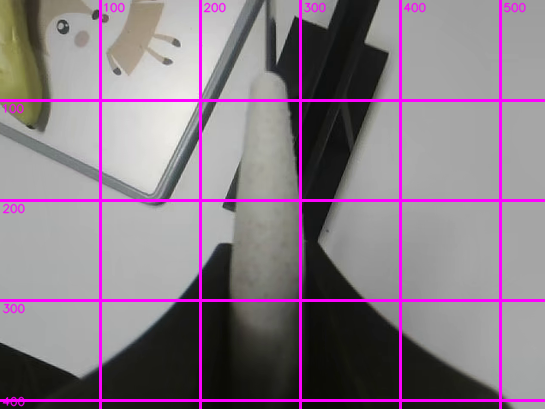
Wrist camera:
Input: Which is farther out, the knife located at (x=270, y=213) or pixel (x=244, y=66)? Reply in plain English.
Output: Pixel (x=244, y=66) is the farther one.
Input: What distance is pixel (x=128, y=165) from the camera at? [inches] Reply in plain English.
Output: Roughly 12.6 in from the viewpoint.
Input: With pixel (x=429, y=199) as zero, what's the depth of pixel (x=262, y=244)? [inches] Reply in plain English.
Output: Around -9.1 in, I think.
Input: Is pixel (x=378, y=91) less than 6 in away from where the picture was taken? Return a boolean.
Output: False
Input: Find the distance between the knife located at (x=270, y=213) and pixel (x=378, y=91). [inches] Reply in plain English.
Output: My estimate is 10.1 in.
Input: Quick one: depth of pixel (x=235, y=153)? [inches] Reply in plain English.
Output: Maybe 12.8 in.
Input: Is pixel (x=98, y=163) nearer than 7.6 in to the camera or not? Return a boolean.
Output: False
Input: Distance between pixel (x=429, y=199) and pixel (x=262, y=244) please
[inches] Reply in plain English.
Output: Close to 10.3 in.
